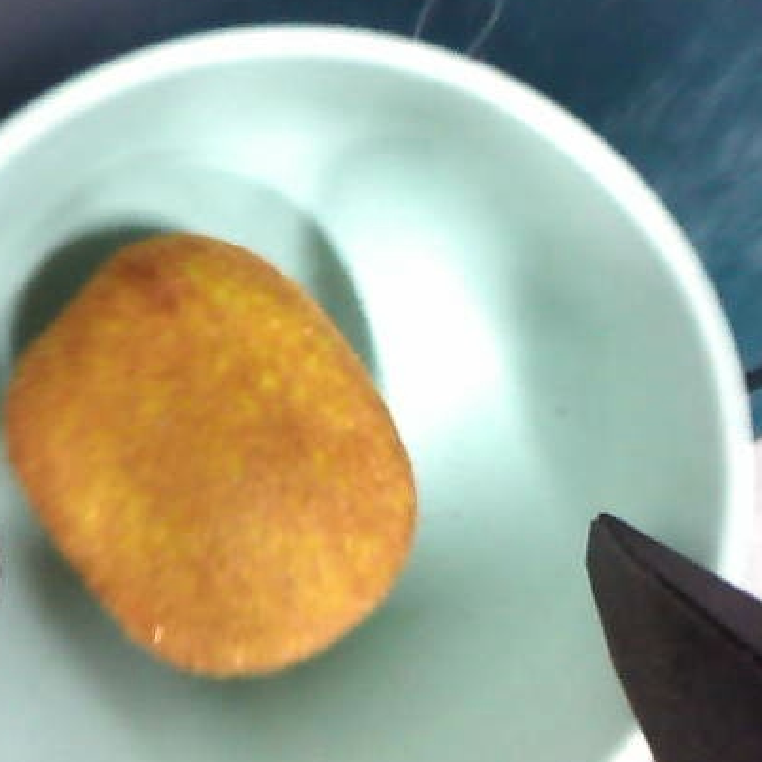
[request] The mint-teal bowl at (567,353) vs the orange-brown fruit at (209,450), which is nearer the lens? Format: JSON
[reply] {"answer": "orange-brown fruit"}
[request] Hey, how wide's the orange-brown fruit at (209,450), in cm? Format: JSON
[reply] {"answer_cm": 5.5}
